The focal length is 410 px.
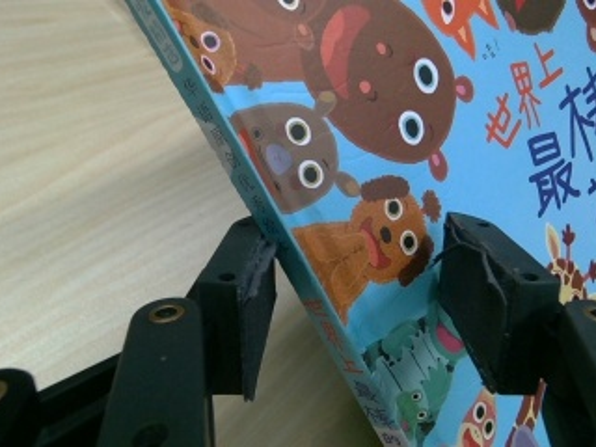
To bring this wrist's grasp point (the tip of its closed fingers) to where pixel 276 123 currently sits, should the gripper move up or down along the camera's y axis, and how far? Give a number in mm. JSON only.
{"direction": "up", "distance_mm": 27}

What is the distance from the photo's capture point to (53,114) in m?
0.235

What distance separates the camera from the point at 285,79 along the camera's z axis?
0.273 feet

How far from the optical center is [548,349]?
0.067m

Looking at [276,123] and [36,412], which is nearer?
[36,412]

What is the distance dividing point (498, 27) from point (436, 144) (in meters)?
0.055

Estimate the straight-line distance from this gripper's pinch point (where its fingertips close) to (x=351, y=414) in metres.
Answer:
0.098

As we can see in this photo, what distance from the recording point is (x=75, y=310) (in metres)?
0.175

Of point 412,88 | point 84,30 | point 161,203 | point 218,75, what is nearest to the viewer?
point 218,75

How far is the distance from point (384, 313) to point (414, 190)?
0.030 meters

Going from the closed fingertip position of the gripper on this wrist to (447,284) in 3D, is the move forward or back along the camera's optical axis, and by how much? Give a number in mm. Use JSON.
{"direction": "back", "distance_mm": 19}

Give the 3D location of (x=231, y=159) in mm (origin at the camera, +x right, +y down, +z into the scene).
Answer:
(-13, -13, 82)

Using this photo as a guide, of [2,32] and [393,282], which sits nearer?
[393,282]

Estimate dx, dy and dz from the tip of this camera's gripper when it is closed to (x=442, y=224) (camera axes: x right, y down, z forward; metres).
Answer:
(0.020, -0.007, -0.011)

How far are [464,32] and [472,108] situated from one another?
2.2cm

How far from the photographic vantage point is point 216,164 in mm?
241

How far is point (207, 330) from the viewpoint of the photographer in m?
0.072

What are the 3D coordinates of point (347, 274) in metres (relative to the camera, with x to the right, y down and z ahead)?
(0.011, 0.011, 0.087)

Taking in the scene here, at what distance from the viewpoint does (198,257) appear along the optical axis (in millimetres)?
201

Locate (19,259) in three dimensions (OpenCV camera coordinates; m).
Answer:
(-0.120, 0.016, 0.182)

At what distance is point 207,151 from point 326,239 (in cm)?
17.7

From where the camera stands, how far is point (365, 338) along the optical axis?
0.089 meters

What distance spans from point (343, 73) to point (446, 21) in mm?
48

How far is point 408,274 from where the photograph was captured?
9.6cm

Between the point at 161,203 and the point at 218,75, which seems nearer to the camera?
the point at 218,75

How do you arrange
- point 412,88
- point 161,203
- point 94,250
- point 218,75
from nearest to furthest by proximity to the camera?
1. point 218,75
2. point 412,88
3. point 94,250
4. point 161,203

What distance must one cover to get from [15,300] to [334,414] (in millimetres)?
140
